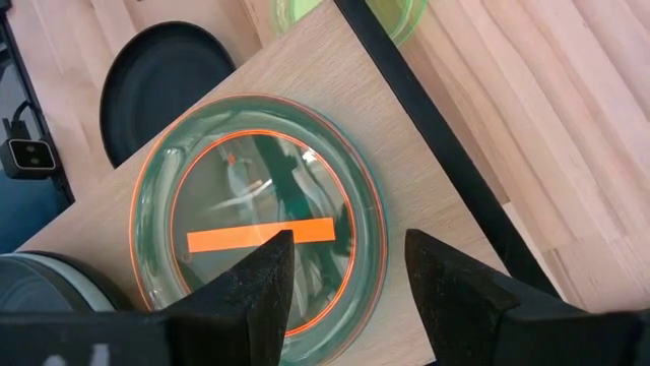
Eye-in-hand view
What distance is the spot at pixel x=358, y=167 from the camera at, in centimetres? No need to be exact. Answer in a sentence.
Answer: The z-distance from the camera to the spot at pixel x=358, y=167 is 17 cm.
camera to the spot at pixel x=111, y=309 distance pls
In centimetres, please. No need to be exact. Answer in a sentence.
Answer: The camera sees the spot at pixel x=111, y=309 at a depth of 19 cm.
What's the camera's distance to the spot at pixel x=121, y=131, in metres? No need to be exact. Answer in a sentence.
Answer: Relative to the camera, the spot at pixel x=121, y=131 sits at a depth of 0.40 m.
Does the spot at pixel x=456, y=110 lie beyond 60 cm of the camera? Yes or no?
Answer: no
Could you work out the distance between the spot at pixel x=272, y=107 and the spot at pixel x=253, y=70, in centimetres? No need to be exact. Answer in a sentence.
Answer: The Euclidean distance from the spot at pixel x=272, y=107 to the spot at pixel x=253, y=70 measures 3 cm.
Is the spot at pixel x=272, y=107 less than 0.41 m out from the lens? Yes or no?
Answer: yes
